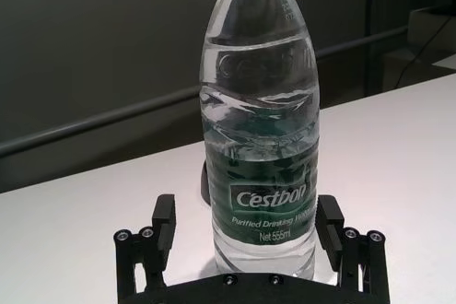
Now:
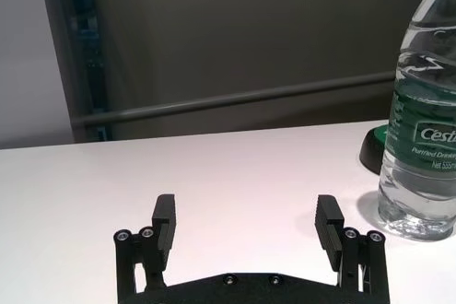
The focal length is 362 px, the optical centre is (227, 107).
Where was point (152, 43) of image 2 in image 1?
out of view
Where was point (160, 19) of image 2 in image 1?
out of view
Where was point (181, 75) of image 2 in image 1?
[23, 104]
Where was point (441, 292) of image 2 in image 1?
out of view
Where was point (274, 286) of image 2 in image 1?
on the gripper
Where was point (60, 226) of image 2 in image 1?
out of view
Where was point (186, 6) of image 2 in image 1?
[12, 21]
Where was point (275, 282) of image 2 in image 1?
on the gripper
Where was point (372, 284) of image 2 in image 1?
on the gripper
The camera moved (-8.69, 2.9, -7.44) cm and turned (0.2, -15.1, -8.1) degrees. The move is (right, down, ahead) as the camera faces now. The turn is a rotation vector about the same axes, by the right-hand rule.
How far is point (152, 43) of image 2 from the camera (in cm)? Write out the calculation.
In image 1: out of view, so can't triangulate
Estimated depth ≈ 77.5 cm
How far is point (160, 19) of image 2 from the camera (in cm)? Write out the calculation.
In image 1: out of view, so can't triangulate
Estimated depth ≈ 76.2 cm
